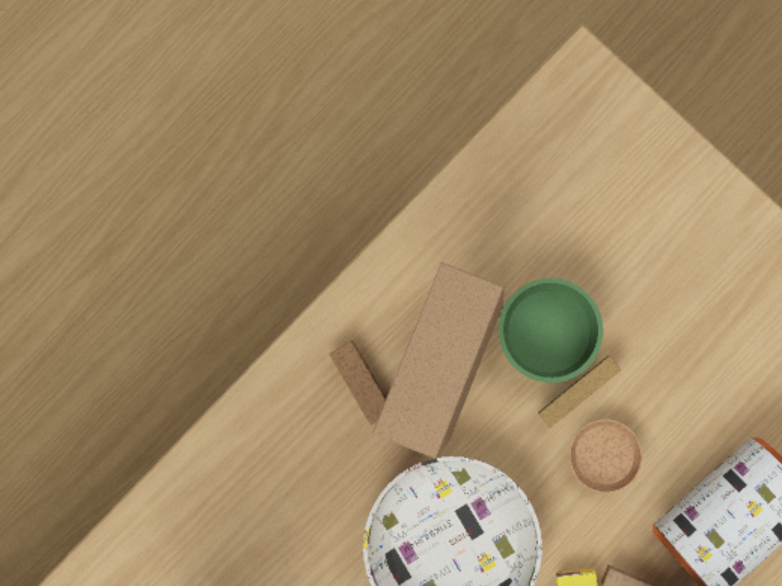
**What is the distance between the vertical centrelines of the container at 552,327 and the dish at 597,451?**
10.8cm

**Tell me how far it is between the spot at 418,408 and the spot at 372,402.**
21.9cm

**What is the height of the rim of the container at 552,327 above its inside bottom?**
3.8cm

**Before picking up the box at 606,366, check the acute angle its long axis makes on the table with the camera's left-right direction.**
38 degrees

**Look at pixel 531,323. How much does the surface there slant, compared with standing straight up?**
90 degrees

